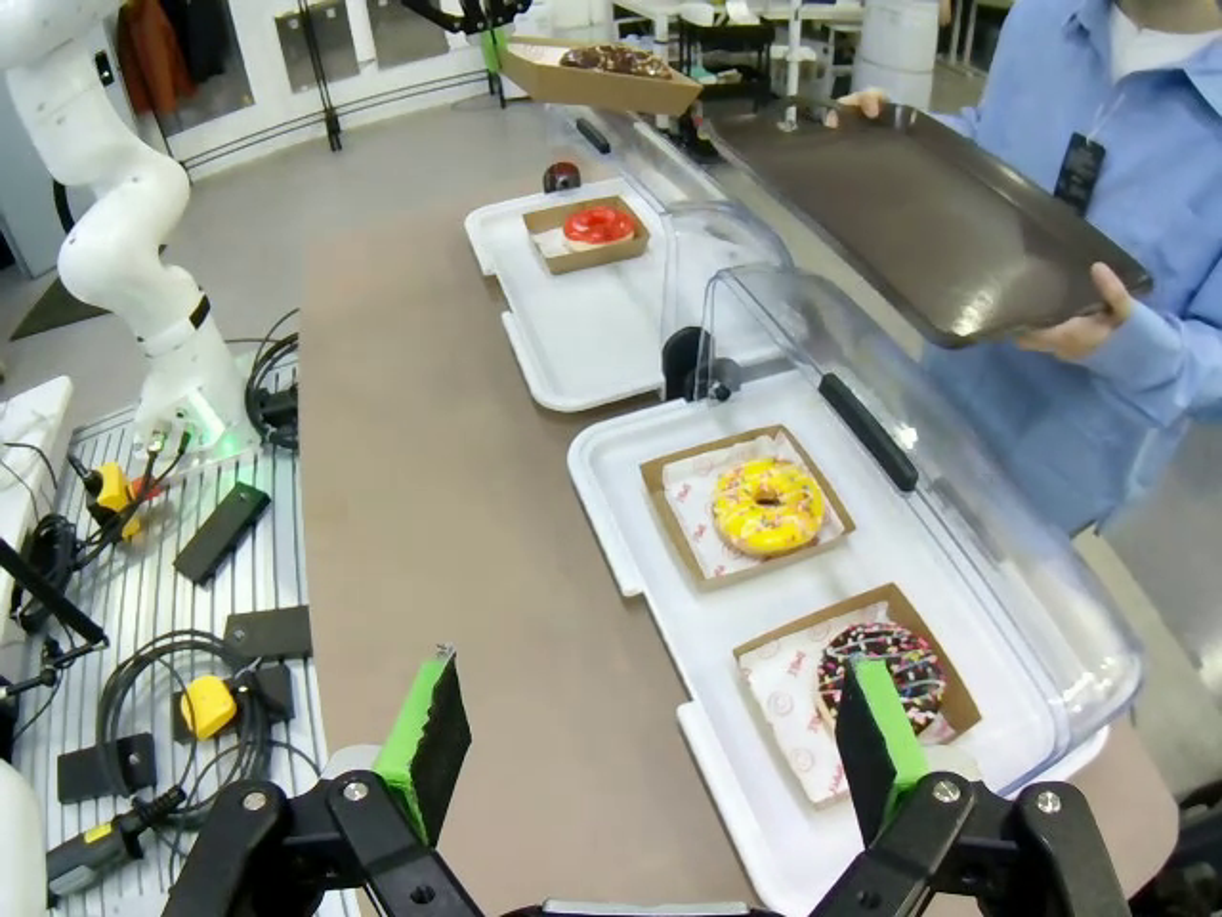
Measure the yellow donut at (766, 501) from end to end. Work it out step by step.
Real span ≈ 9.2 cm
Edges: (713, 508), (823, 508)
Apparent span = 823 - 713 = 110 px
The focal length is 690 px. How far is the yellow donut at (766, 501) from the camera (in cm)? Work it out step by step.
Distance = focal length · real span / apparent span = 690 · 9.2 / 110 = 57.7 cm
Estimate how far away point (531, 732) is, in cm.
47.4
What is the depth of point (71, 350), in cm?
245.6
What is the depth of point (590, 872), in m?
0.406
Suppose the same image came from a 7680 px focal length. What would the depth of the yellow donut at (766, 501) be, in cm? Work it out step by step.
Distance = focal length · real span / apparent span = 7680 · 9.2 / 110 = 642.3 cm
